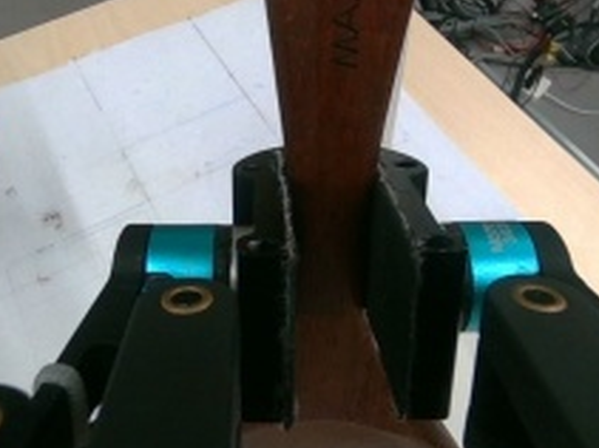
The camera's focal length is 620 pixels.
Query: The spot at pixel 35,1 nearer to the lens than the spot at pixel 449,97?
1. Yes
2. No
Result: 2
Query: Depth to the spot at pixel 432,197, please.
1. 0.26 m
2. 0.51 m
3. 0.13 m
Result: 2
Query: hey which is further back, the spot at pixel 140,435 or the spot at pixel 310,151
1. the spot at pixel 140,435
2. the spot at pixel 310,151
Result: 2
